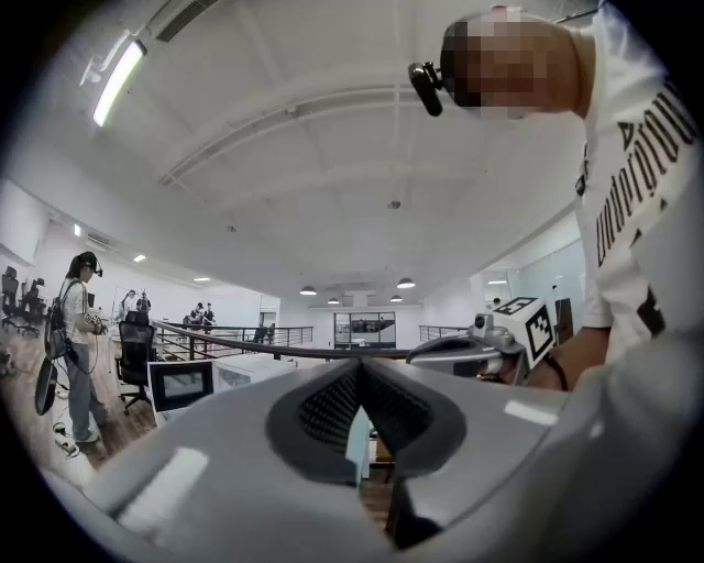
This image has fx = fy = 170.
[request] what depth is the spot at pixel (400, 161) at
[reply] Approximately 2.25 metres.
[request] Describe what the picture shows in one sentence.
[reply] A fisheye view past a gripper's dark jaws shows a bright white office with a person in a white printed T-shirt close by on the right, a hand-held device with black-and-white square markers, and other people standing in the background on the left.
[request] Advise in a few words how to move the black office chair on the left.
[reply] Roll it by its backrest.
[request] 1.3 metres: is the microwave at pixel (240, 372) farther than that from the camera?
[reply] No
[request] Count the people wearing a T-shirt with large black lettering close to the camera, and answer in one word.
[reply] One
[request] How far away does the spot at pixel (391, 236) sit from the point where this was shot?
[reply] I'd say 4.26 metres.
